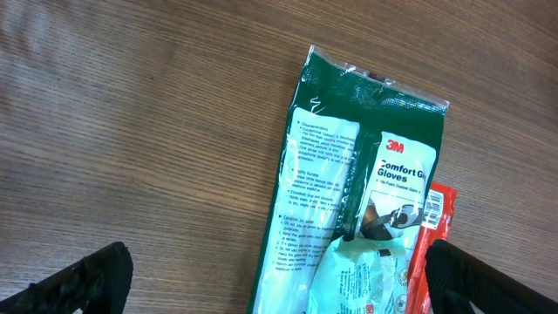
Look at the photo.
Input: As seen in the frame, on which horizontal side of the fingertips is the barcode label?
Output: right
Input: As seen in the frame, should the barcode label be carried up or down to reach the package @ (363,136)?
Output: up
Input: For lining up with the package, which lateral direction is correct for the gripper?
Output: right
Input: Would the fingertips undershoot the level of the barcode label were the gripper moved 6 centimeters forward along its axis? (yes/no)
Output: yes
